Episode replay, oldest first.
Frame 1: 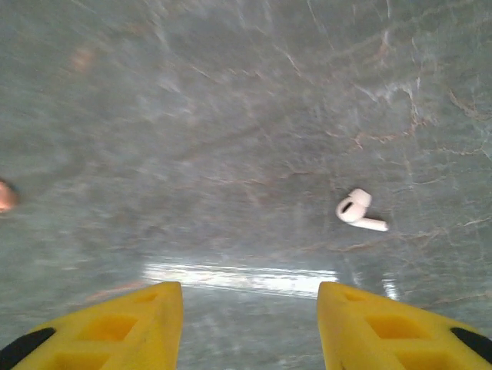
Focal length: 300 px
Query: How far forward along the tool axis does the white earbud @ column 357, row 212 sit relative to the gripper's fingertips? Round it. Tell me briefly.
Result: 3 inches more.
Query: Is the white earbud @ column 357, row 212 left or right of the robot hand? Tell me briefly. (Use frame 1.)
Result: Right!
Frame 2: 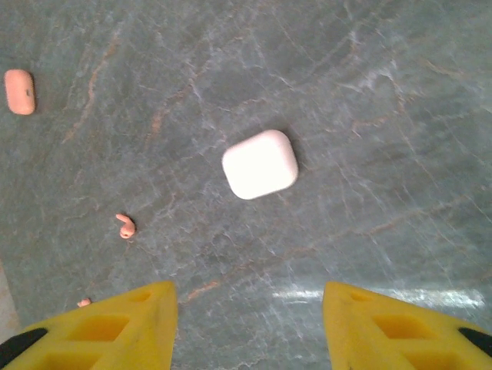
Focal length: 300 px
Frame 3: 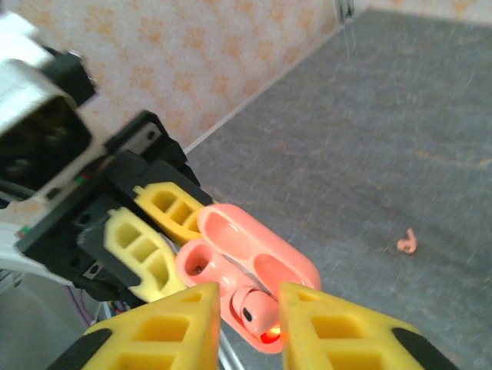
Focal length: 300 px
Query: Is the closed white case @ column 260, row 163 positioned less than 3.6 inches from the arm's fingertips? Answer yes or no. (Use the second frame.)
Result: No
